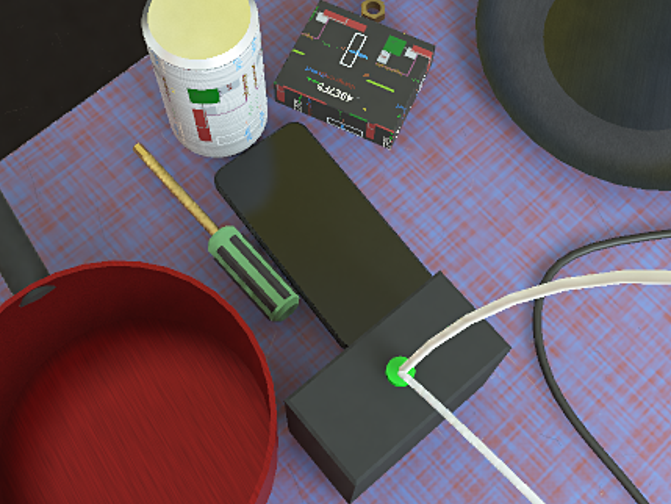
Looking at the spot at pixel (219, 454) and the plate at (643, 46), the one further back is the plate at (643, 46).
In this image, the depth of the screwdriver at (235, 254) is roughly 593 mm.
From the lens, the spot at pixel (297, 224) is about 616 mm away.
The spot at pixel (147, 194) is at a depth of 630 mm.
The scene depth at the spot at pixel (235, 320) is 508 mm.
The spot at pixel (129, 179) has a depth from the camera of 634 mm.
The spot at pixel (623, 32) sits 675 mm from the camera.
The distance between the lens and the spot at pixel (240, 234) is 604 mm.
